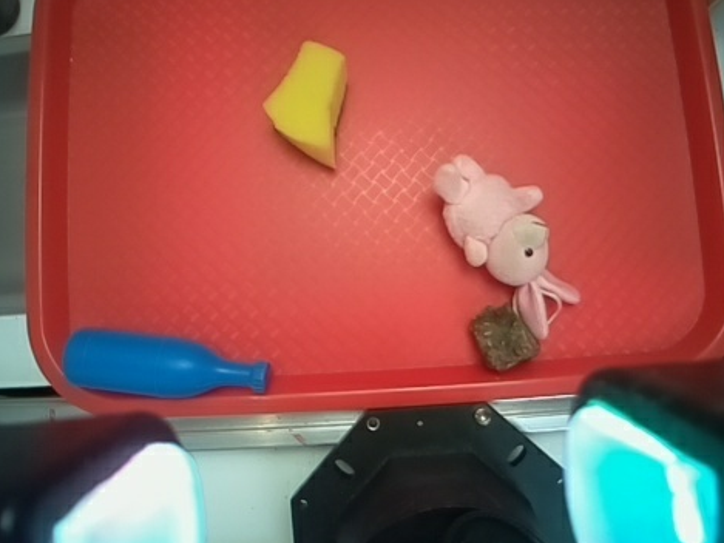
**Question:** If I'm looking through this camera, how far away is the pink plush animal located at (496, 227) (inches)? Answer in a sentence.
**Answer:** The z-distance from the camera to the pink plush animal located at (496, 227) is 11.2 in.

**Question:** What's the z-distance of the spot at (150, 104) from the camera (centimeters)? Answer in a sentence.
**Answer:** The range from the camera to the spot at (150, 104) is 32.2 cm.

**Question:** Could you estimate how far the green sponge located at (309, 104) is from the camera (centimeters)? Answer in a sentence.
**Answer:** The depth of the green sponge located at (309, 104) is 29.9 cm.

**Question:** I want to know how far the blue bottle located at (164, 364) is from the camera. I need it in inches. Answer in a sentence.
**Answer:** Along the camera's viewing axis, the blue bottle located at (164, 364) is 11.2 in out.

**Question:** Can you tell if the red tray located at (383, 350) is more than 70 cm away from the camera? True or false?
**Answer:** false

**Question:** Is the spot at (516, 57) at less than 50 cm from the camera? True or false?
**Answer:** true

